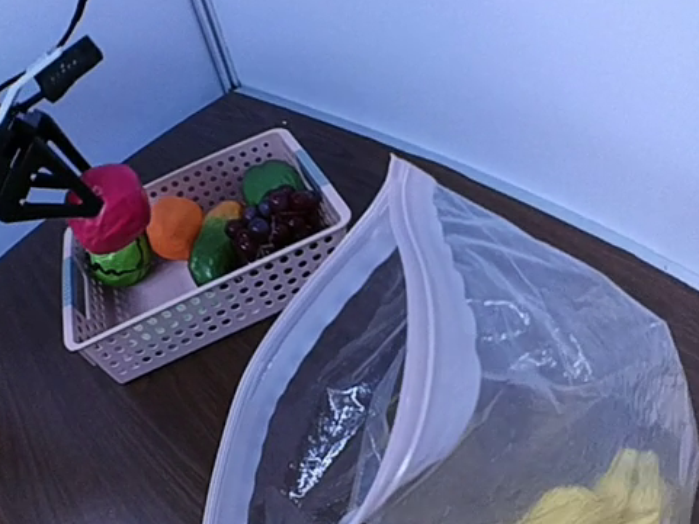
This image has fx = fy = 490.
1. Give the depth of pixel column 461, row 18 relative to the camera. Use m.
0.478 m or so.
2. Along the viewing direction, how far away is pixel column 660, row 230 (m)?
Somewhere near 0.452 m.
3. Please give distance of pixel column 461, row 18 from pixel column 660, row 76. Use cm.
Somewhere around 21.8 cm.
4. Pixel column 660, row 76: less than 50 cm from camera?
yes
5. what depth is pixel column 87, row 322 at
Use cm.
44.7 cm or so.
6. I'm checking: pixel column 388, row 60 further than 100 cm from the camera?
no
